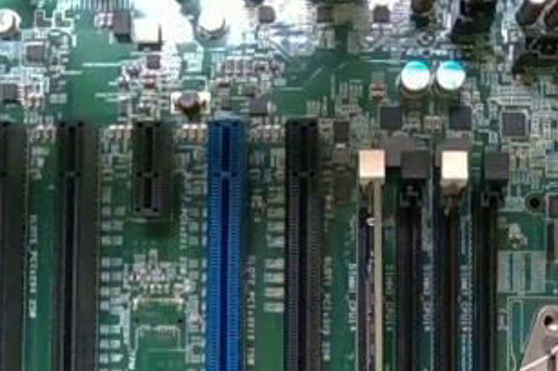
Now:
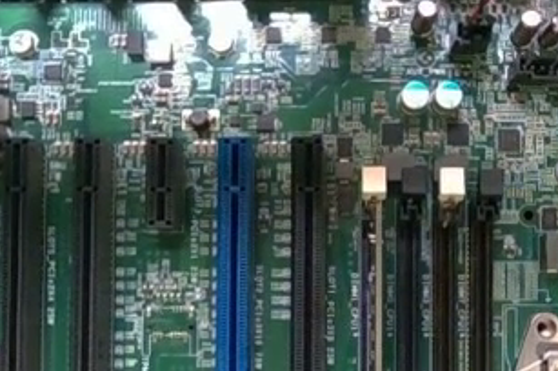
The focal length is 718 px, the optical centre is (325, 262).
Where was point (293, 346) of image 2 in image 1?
[287, 340]
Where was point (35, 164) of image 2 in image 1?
[16, 149]
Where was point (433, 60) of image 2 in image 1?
[434, 41]
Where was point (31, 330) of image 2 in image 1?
[12, 323]
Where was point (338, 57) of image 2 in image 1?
[335, 37]
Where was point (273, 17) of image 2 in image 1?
out of view
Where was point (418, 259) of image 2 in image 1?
[419, 248]
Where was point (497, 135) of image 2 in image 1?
[501, 119]
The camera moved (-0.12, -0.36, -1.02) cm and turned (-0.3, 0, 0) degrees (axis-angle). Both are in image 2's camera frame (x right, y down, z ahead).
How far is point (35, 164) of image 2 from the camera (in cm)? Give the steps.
Same point in image 1: (16, 149)
Lens distortion: small
Corrected for the turn = (16, 149) rotated by (0.3, 0, 0) degrees = (16, 145)
Parallax in x = 16 - 35 = -19 px
Pixels from centre = 16 - 325 = -309 px
Depth = (focal length × move right - pixels from centre × move ahead) / parallax = (718 × (-0.12) - (-309) × (-1.02)) / (-19) = (-86.16 - 315.18) / (-19) = -401.34 / (-19) = 21.1 cm
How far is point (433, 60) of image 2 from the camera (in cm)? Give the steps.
Same point in image 1: (434, 41)
Lens distortion: small
Corrected for the turn = (434, 41) rotated by (0.3, 0, 0) degrees = (434, 37)
Parallax in y = 37 - 60 = -23 px
Pixels from centre = 37 - 262 = -225 px
Depth = (focal length × move down - pixels from centre × move ahead) / parallax = (718 × (-0.36) - (-225) × (-1.02)) / (-23) = (-258.48 - 229.5) / (-23) = -487.98 / (-23) = 21.2 cm
